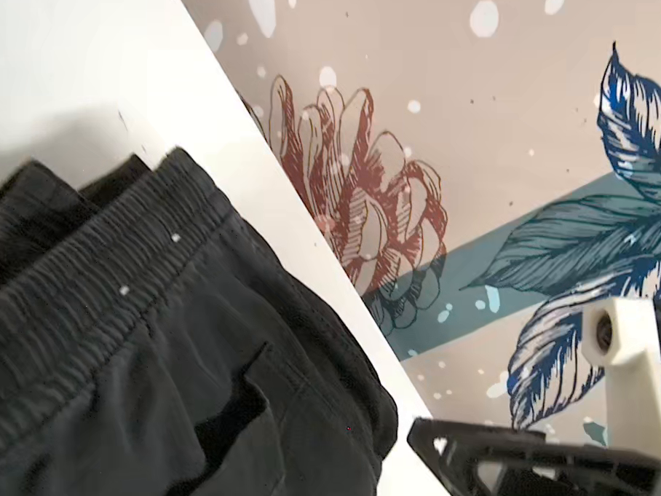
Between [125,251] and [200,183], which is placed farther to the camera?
[200,183]

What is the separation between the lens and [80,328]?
0.19 meters

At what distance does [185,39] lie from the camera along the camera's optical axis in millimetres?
420

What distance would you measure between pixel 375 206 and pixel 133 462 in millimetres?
350

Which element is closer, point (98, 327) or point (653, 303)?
point (98, 327)

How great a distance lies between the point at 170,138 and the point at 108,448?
0.22 meters

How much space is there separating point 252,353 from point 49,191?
0.12 metres

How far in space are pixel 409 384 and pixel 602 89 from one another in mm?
290

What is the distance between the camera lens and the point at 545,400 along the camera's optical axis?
503 millimetres

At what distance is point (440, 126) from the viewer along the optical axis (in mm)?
447

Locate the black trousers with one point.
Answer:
[37, 453]

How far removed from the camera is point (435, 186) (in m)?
0.47

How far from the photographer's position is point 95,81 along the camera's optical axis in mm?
327

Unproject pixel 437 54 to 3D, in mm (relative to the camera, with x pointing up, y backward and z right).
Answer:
(147, -428, 91)

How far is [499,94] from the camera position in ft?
1.38

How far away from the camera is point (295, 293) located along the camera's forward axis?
0.30m

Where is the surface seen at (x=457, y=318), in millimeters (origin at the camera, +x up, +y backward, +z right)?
(-72, -508, 135)

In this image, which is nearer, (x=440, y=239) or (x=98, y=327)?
(x=98, y=327)
